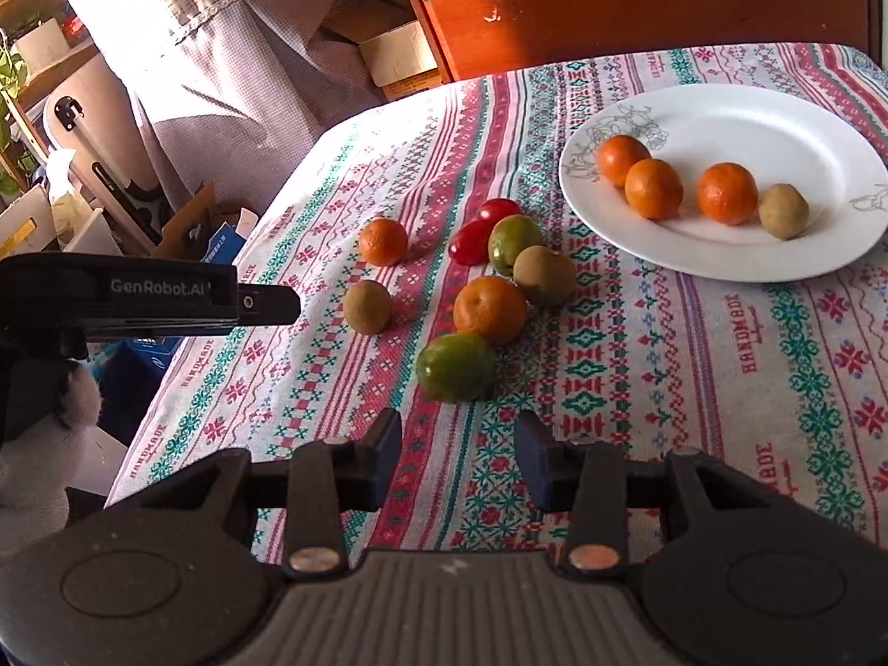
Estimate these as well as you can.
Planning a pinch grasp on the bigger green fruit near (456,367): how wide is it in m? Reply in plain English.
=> I'd say 0.034 metres.
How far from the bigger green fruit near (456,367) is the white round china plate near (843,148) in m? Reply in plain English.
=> Straight line: 0.264 metres.
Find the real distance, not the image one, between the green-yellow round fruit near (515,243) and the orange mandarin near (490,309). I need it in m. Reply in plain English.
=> roughly 0.045 metres
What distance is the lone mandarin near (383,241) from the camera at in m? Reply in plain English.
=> Depth: 0.273 metres.
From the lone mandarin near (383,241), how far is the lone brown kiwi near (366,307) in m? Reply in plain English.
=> Looks like 0.052 metres.
